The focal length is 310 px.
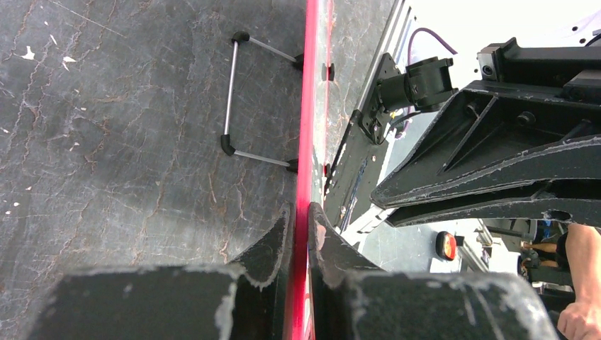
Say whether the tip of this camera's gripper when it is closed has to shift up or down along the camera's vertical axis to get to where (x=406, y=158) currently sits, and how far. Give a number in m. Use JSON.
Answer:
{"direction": "up", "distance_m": 0.026}

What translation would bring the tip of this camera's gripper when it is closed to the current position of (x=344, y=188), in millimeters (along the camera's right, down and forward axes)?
(68, 11, 362)

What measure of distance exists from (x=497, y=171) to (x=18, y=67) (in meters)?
0.334

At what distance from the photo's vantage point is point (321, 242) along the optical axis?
3.75 inches

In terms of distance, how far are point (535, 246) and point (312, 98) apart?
113.9cm

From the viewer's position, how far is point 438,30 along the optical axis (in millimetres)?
775

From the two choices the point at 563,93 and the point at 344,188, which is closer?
the point at 563,93

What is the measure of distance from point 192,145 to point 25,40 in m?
0.154

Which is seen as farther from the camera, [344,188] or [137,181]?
[344,188]

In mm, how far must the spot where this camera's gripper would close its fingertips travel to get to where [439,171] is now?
72

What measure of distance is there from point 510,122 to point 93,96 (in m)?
0.317

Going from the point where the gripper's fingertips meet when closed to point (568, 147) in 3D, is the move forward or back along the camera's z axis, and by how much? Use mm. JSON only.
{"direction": "back", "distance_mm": 35}

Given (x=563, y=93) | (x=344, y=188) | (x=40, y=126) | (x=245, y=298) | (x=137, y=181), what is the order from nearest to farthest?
1. (x=245, y=298)
2. (x=563, y=93)
3. (x=40, y=126)
4. (x=137, y=181)
5. (x=344, y=188)

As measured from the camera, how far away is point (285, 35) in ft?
1.448

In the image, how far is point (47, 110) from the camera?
9.70 inches

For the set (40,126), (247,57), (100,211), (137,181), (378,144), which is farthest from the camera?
(378,144)

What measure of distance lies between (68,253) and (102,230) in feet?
0.094

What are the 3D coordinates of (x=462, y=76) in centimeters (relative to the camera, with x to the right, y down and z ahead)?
(24.2, -14.6, 46.8)

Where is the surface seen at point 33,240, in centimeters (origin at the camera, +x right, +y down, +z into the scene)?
(-21.1, 5.4, 23.6)

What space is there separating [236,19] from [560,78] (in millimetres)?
350

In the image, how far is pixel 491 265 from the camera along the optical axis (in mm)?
968

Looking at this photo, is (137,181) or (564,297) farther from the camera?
(564,297)

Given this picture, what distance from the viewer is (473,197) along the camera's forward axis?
0.486 ft

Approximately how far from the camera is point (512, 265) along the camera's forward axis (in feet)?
3.086

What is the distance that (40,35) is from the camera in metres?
0.247

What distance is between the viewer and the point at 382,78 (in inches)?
23.62

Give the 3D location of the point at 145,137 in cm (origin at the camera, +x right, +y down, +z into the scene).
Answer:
(-15.6, -3.2, 29.8)
